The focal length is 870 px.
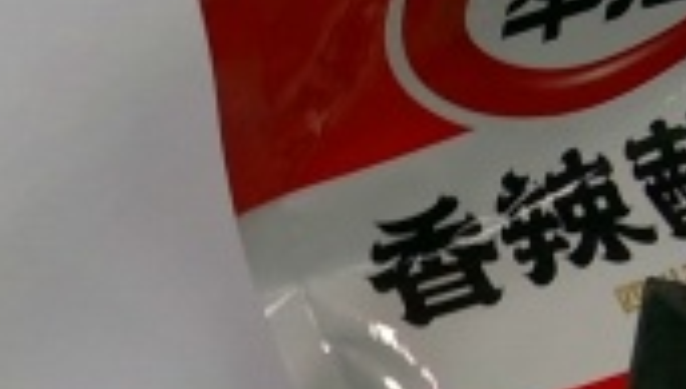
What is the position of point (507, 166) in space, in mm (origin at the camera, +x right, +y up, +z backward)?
(33, 5, -189)

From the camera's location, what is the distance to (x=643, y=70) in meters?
0.194

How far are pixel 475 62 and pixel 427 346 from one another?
0.058m

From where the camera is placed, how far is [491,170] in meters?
0.188

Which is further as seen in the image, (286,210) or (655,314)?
(286,210)

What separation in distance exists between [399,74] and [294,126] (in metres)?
0.022

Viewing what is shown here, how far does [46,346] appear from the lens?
0.214 m

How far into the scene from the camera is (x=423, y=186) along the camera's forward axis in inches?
7.32

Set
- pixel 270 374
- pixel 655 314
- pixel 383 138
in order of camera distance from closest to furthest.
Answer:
pixel 655 314 < pixel 383 138 < pixel 270 374

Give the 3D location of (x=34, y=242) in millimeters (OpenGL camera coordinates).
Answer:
(-87, -13, -235)

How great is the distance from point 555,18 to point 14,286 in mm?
149

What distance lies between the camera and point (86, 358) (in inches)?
8.35

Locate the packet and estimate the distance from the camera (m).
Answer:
[591, 102], 0.192 m

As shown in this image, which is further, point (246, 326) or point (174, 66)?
point (174, 66)

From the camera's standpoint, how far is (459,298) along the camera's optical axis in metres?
0.186

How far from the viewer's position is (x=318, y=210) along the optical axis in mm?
183

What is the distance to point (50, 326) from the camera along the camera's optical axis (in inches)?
8.58

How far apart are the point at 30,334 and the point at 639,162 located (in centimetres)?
15.0
